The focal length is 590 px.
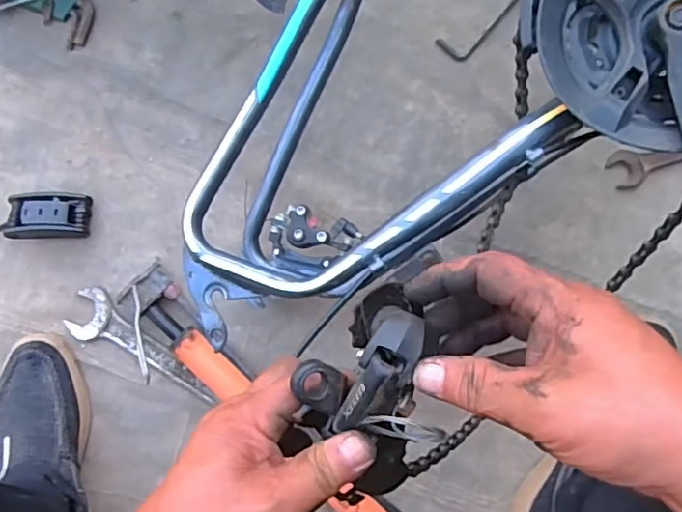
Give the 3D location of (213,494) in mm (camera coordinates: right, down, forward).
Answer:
(-59, 110, 269)

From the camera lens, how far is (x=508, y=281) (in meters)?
0.280

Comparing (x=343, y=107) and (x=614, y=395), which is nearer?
(x=614, y=395)

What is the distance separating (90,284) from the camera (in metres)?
0.626

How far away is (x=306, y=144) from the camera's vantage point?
2.124ft

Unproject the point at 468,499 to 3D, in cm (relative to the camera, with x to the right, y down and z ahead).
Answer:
(13.6, 26.3, 64.7)

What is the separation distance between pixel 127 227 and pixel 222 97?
0.572 feet

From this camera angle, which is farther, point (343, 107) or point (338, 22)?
point (343, 107)

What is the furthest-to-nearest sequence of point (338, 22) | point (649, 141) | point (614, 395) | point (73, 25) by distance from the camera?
point (73, 25), point (338, 22), point (649, 141), point (614, 395)

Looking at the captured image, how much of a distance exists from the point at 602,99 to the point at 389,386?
10.64 inches

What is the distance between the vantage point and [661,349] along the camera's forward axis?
244 millimetres

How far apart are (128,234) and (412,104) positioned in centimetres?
33.8

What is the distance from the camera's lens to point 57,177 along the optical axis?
24.58 inches

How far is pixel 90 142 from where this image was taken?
0.629 meters

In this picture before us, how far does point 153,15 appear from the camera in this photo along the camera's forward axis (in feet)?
2.076

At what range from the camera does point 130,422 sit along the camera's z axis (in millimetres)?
627

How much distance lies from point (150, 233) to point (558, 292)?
477 millimetres

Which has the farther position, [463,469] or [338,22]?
[463,469]

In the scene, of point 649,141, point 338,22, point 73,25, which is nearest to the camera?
point 649,141

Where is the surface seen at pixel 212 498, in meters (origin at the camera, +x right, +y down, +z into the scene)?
(-0.060, 0.112, 0.268)

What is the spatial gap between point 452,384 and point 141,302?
0.405m

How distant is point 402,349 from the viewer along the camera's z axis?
281mm

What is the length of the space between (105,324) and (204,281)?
0.224m
